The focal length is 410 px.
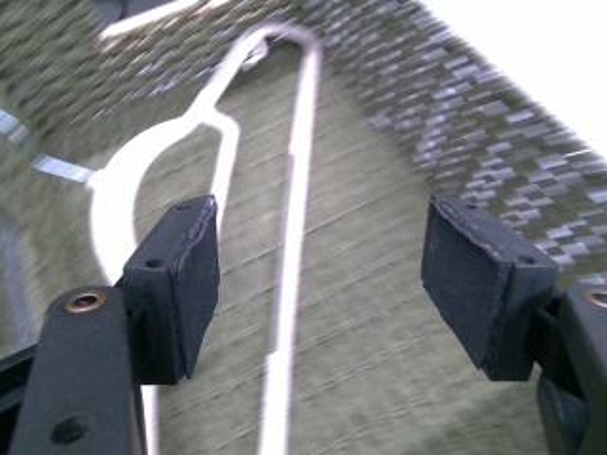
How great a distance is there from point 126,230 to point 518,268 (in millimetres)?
282

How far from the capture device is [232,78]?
36.8 cm

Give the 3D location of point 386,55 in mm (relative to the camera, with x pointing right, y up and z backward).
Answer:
(56, 116, -279)

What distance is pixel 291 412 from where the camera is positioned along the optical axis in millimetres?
238

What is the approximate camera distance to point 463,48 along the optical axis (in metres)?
0.21

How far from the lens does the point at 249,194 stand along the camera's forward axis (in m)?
0.31

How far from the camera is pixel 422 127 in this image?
0.899ft

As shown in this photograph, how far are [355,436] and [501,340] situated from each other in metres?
0.18

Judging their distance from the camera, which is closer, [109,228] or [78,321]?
[78,321]

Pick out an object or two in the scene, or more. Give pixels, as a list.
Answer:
- hanger [298, 217]

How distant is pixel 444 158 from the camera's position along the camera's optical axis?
0.868 feet

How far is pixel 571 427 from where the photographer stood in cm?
6.4

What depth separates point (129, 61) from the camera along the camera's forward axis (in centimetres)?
32.8

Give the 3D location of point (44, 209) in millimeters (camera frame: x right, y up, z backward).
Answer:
(-180, 13, -281)

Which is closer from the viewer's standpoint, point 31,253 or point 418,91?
point 31,253

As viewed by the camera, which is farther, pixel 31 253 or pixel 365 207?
pixel 365 207

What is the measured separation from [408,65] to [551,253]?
0.14 m

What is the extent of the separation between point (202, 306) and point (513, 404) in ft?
0.72
